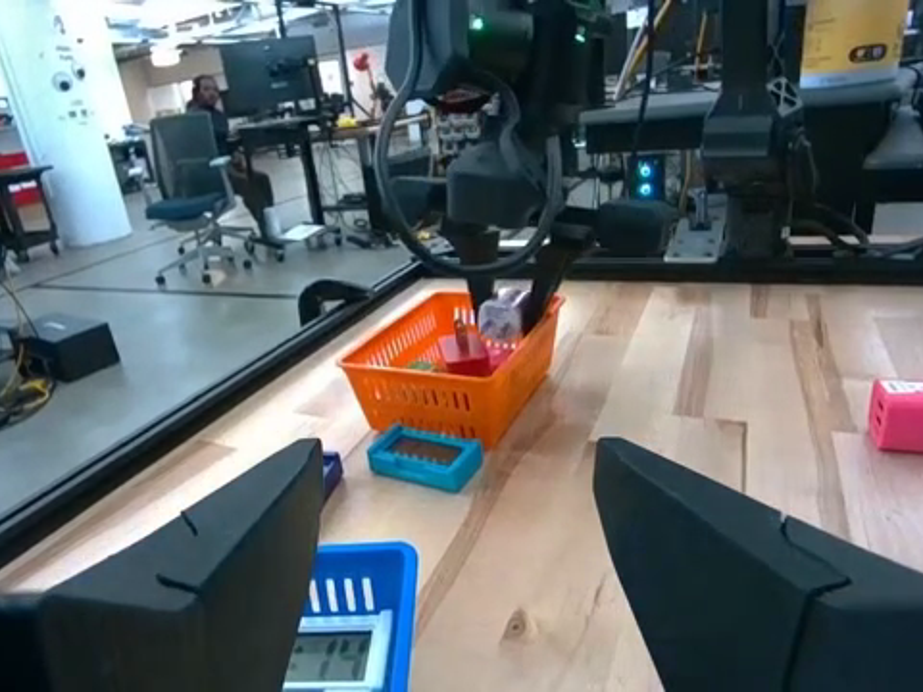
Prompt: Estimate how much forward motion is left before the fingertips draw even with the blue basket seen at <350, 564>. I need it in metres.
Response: about 0.099 m

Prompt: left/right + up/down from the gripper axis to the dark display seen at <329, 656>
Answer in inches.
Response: 1.5 in to the left, 4.8 in down

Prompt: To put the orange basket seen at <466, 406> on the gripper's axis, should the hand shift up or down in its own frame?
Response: down

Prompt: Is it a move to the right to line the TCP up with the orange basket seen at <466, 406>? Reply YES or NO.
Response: YES

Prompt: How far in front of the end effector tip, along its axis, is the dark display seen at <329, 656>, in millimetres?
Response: about 75 mm

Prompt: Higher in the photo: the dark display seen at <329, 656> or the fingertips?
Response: the fingertips

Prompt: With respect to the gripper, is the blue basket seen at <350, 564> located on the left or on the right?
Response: left

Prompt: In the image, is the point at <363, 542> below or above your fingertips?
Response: below

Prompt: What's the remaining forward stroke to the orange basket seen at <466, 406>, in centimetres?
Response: about 25.1 cm

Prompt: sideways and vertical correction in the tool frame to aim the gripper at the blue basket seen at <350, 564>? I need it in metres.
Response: 0.031 m to the left, 0.102 m down

